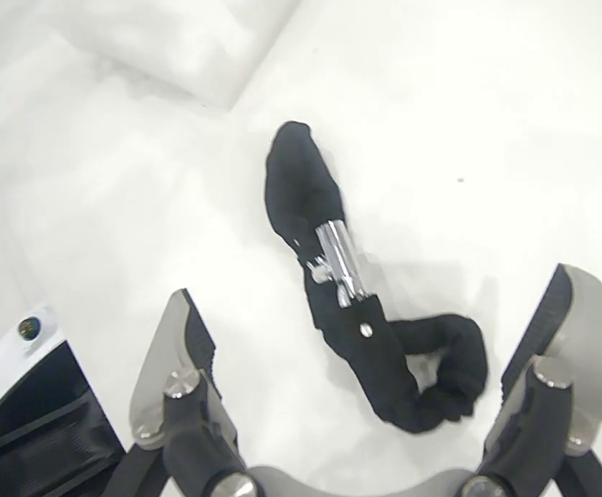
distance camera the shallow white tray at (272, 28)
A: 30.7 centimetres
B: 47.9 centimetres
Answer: A
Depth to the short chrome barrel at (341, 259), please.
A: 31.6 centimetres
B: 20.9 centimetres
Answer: B
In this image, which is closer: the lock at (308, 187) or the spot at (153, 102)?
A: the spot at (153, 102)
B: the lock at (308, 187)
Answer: B
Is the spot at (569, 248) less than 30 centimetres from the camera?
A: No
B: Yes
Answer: B
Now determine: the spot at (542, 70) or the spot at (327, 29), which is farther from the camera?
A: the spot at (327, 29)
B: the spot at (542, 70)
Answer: A
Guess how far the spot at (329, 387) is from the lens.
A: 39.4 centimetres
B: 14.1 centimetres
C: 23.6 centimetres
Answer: C
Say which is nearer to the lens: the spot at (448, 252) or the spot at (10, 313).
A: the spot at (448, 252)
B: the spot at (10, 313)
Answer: A
